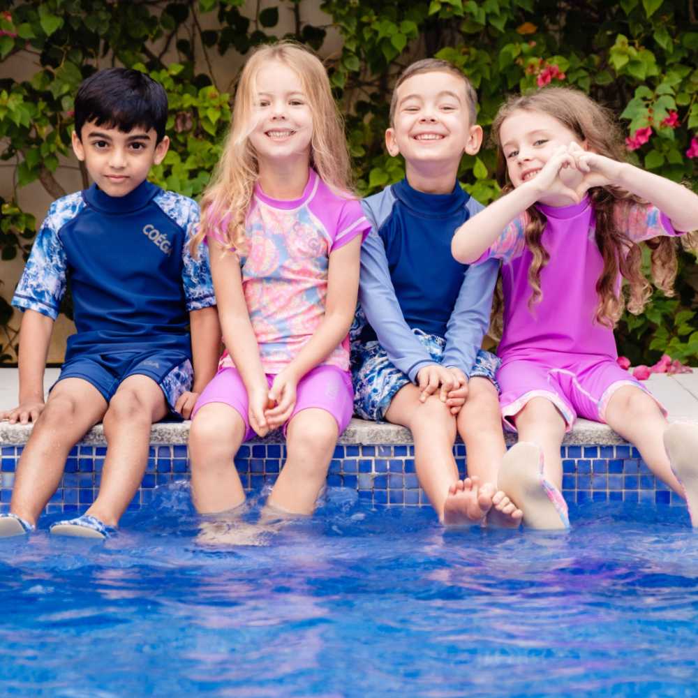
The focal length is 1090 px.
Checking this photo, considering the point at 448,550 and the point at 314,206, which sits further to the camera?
the point at 314,206

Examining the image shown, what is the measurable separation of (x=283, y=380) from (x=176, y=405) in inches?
16.5

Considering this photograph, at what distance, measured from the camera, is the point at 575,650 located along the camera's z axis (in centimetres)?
206

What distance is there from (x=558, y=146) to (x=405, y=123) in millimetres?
468

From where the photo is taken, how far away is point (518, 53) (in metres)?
4.70

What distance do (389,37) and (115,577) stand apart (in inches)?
118

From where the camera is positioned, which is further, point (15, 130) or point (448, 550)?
point (15, 130)

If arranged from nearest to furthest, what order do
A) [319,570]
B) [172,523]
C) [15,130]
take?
[319,570]
[172,523]
[15,130]

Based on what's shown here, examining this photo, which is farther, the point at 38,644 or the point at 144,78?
the point at 144,78

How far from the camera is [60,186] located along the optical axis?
5.27 metres

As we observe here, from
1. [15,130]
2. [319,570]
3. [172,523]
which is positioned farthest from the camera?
[15,130]

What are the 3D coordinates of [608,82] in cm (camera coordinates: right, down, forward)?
(114, -118, 482)

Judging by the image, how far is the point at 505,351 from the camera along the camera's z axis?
136 inches

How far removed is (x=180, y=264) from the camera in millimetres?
3422

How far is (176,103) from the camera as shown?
493cm

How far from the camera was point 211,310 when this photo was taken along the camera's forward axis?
11.2 ft

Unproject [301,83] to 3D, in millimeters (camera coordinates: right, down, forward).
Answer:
(-139, -786, 3240)

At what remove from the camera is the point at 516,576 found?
8.04 feet

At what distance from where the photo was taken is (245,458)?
320cm

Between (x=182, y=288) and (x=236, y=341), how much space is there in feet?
1.41

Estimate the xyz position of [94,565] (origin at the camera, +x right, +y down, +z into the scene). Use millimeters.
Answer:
(-591, 502, 2545)

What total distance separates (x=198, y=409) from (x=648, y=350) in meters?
2.68

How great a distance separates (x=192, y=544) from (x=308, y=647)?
0.71m
